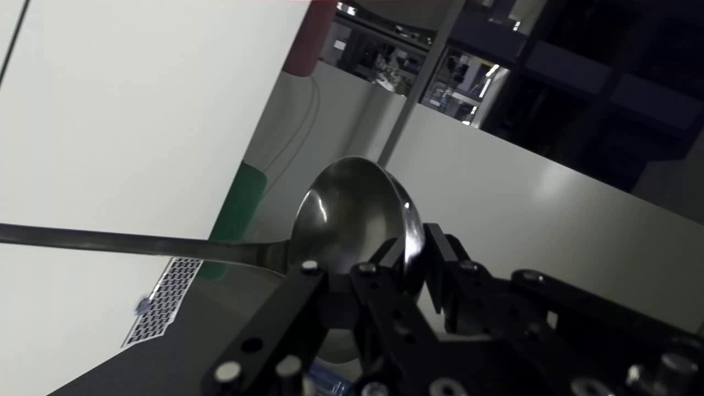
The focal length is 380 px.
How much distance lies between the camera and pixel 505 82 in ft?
9.892

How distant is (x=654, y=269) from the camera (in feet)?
6.964

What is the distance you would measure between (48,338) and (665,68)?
3.762 meters

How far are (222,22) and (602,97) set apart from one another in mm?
3038

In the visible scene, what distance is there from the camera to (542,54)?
2934 mm

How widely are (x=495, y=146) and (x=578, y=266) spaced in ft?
2.789

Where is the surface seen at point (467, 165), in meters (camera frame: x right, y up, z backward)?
(0.705, 0.185, -2.197)

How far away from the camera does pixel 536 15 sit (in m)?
2.892

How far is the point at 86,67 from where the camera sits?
60.2cm

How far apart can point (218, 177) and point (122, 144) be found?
435 mm

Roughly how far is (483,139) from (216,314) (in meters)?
1.884

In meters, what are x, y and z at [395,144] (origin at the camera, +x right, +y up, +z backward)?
(0.268, 0.289, -2.066)

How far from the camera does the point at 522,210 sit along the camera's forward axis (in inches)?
86.15

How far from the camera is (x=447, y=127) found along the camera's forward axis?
2182 millimetres

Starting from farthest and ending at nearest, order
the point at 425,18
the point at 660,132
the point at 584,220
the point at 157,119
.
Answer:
the point at 660,132 > the point at 584,220 > the point at 425,18 > the point at 157,119

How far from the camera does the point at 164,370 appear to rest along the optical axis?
217.2cm

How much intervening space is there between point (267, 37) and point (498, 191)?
64.26 inches

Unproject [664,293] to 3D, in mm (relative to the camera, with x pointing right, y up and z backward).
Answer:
(1796, -546, -2130)

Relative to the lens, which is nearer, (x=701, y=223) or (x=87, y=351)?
(x=87, y=351)

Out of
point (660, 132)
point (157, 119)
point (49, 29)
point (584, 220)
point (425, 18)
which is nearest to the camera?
point (49, 29)

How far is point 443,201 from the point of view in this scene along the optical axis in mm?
2247

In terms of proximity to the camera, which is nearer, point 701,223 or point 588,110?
point 701,223

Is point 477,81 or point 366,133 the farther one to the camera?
point 477,81
